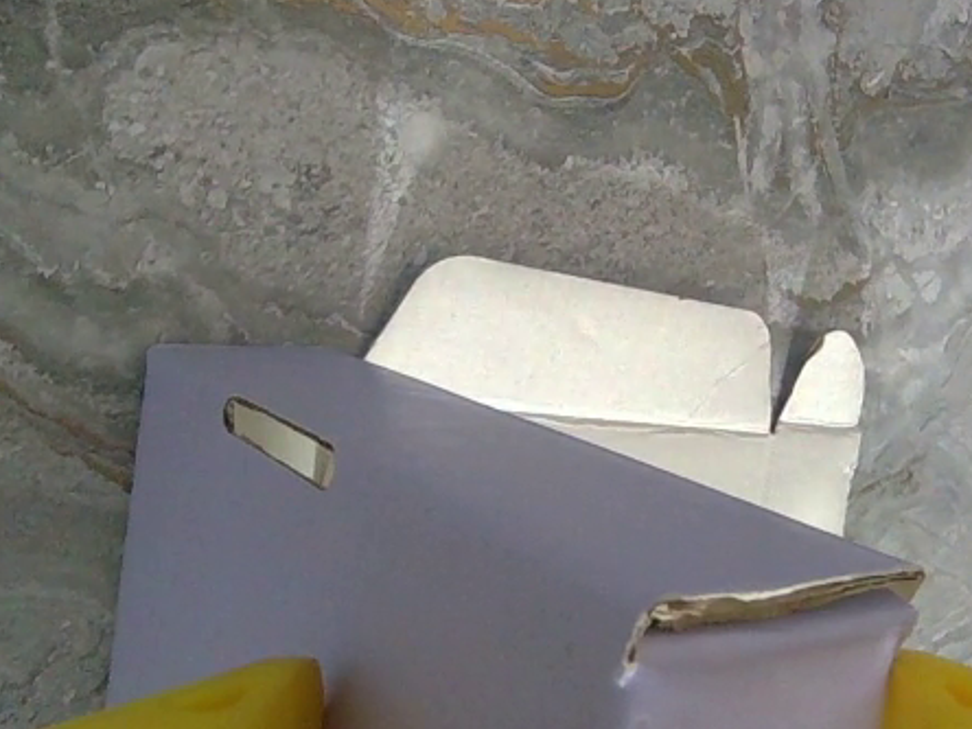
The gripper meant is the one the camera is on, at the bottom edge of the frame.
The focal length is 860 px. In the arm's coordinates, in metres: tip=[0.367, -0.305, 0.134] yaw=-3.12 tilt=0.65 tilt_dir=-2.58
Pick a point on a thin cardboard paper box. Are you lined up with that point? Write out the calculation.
Thin cardboard paper box: pixel (605, 673)
Spot straight below the gripper: (587, 707)
Error right in the picture ≈ -0.014 m (measured in the arm's xy plane; from this camera angle, the point appears right of the landing spot)
Error up in the picture ≈ 0.016 m
Picture right, in the arm's axes = (cos(yaw), sin(yaw)) = (cos(-3.12), sin(-3.12)) = (-1.000, -0.022)
Picture up, in the arm's axes = (-sin(yaw), cos(yaw)) = (0.022, -1.000)
Move = error right * picture right + error up * picture up = -0.014 * (-1.000, -0.022) + 0.016 * (0.022, -1.000) = (0.014, -0.016) m
Goal = tip + move = (0.367, -0.305) + (0.014, -0.016) = (0.381, -0.321) m
Distance to move = sqrt(0.014^2 + (-0.016)^2) = 0.021 m
Lined up (within 0.02 m)? 0.021 >= 0.02, so no
